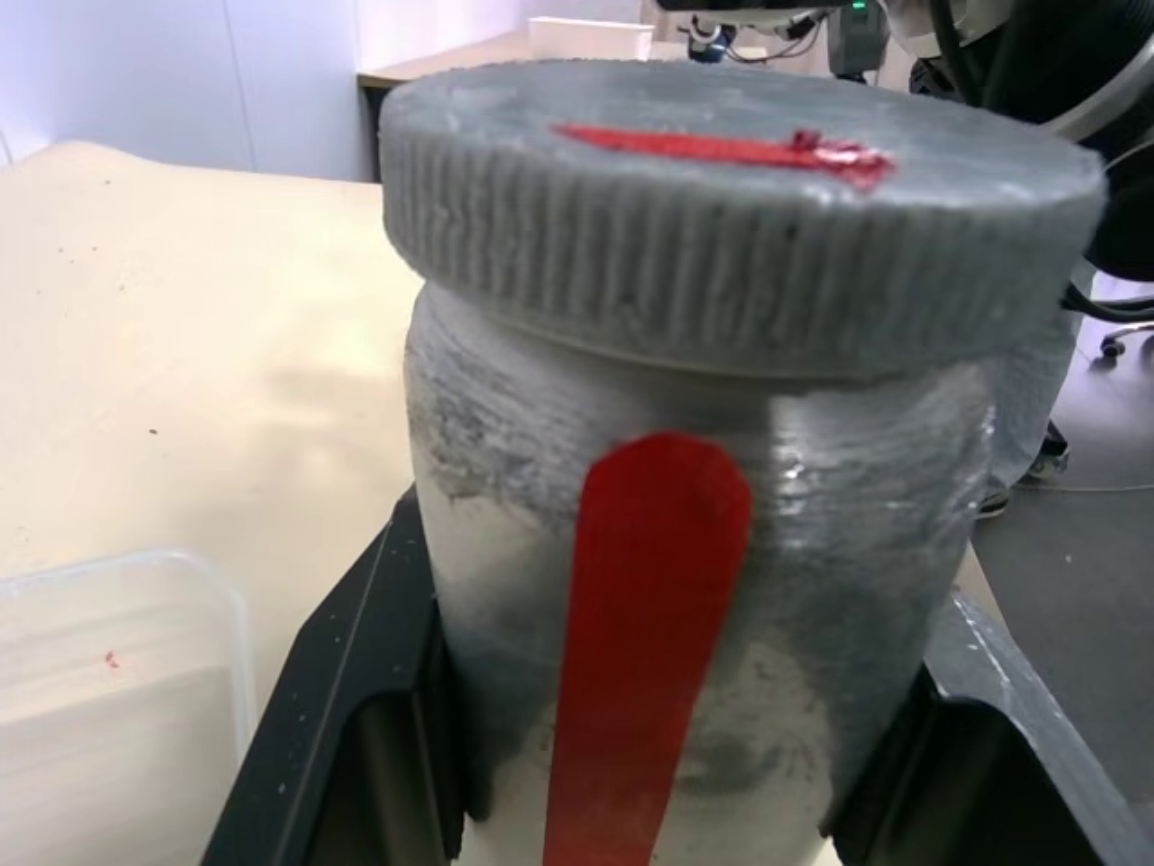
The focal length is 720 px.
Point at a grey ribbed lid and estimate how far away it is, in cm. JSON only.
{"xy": [718, 266], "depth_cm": 4.8}
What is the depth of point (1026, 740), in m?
0.056
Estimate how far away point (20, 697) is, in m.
0.201
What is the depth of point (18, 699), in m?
0.200
